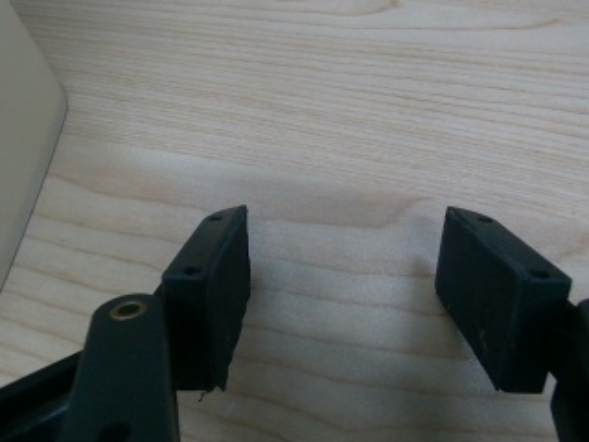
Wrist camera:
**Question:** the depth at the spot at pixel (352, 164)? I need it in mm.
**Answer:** approx. 129 mm

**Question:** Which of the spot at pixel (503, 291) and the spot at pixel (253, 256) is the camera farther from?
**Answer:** the spot at pixel (253, 256)

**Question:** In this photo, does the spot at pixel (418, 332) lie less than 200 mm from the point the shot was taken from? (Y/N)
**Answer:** Y

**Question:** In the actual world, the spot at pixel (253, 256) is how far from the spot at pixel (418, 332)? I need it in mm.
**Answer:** approx. 49 mm

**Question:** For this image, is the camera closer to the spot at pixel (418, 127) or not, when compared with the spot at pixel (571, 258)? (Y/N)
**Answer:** N

